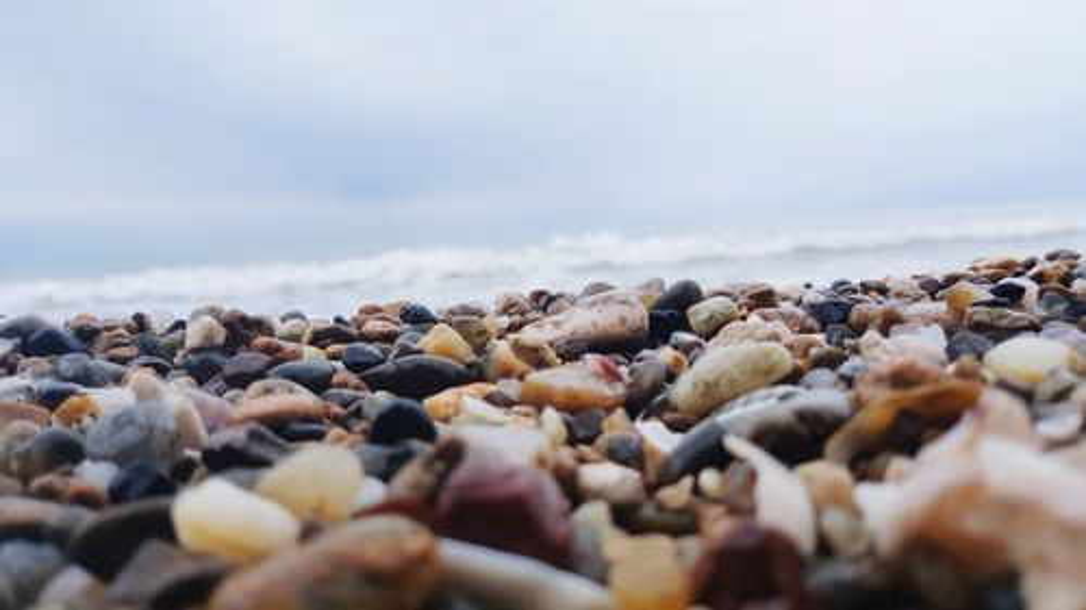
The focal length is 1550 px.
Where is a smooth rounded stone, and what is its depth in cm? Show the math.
Location: (763, 426)
Edges: (667, 456), (850, 404)
Size in the image = sqrt((850 - 667)^2 + (456 - 404)^2) = 190 px
Actual size ≈ 4.0 cm
Depth = focal length * actual size / size in the image = 1550 * 4.0 / 190 = 32.6 cm
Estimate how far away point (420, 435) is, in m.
0.35
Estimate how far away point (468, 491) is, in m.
0.28
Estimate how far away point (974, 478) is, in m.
0.26
